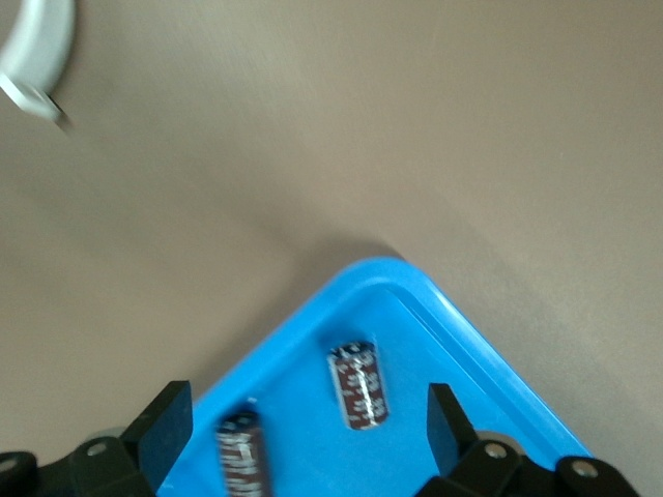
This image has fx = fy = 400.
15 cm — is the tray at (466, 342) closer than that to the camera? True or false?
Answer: false
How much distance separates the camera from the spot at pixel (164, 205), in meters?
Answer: The spot at pixel (164, 205) sits about 0.263 m away.
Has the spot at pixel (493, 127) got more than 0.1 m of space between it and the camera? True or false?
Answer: true
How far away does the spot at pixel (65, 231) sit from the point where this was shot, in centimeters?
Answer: It's 27.1 cm away.
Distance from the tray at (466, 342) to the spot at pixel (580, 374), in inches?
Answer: Around 3.7 in.
